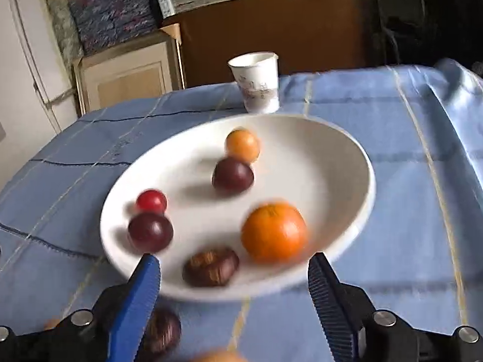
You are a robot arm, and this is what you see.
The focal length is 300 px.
Q: Is the orange at <276, 229> less wide than 2 centimeters?
(A) Yes
(B) No
A: B
Q: The dark wrinkled fruit at <212, 267> is staying where it is; to get the paper cup there, must it go farther from the camera or closer to it?
(A) farther
(B) closer
A: B
Q: To be at the orange at <276, 229>, must the paper cup go farther from the camera or closer to it?
(A) closer
(B) farther
A: A
